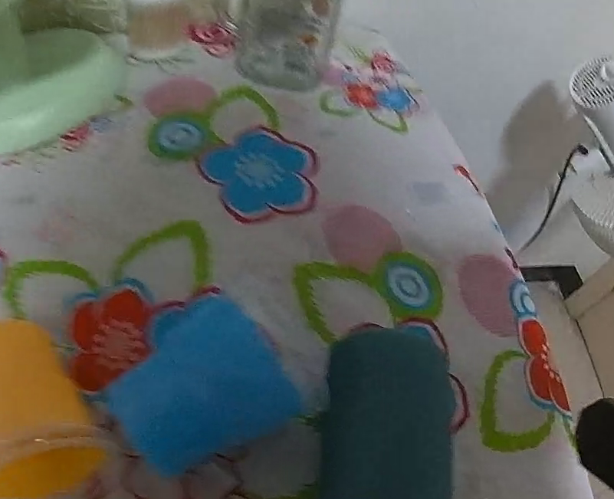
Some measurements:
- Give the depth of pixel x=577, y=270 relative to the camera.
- About 1279 millimeters
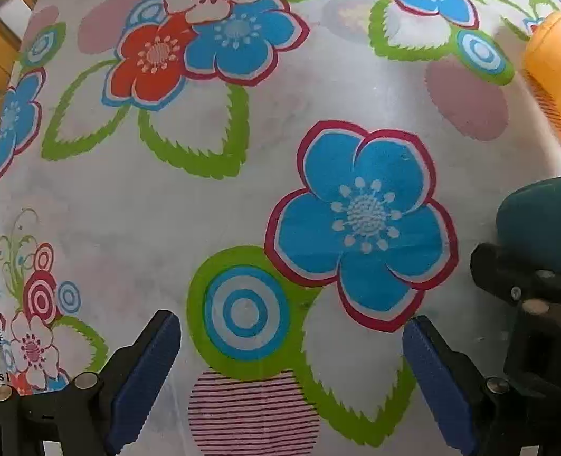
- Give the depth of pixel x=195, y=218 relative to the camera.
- About 142 millimeters
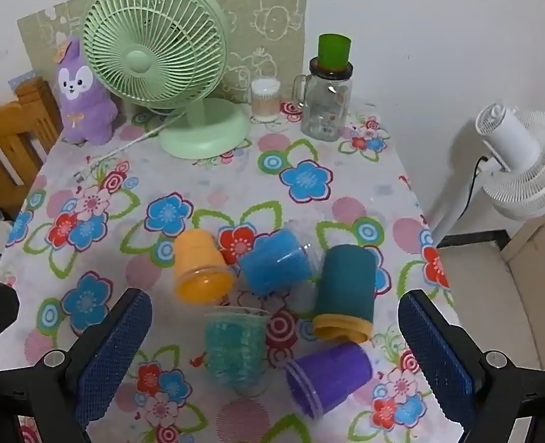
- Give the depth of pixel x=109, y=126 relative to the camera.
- About 552 millimeters
